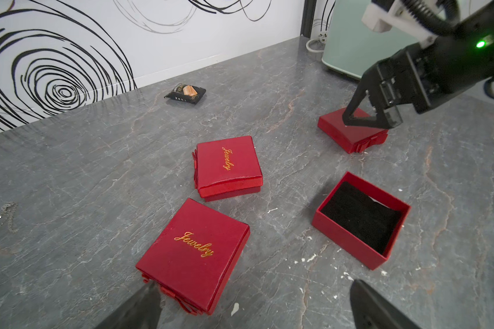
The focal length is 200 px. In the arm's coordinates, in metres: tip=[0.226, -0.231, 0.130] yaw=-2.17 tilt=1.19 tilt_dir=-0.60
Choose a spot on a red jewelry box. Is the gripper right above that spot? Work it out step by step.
Red jewelry box: at (190, 268)
Where the gripper would land: (252, 324)
Error right in the picture ≈ -0.059 m
Error up in the picture ≈ 0.037 m
Picture right, in the arm's axes = (cos(yaw), sin(yaw)) = (cos(-2.17), sin(-2.17)) = (-0.564, -0.826)
Picture up, in the arm's axes = (-sin(yaw), cos(yaw)) = (0.826, -0.564)
Move = error right × picture right + error up × picture up = -0.059 × (-0.564, -0.826) + 0.037 × (0.826, -0.564) = (0.064, 0.028) m
Target = tip + move = (0.226, -0.231) + (0.064, 0.028) = (0.290, -0.203) m
Length of the move = √(0.064² + 0.028²) = 0.070 m
Lined up (within 0.02 m)? 0.070 ≥ 0.02, so no
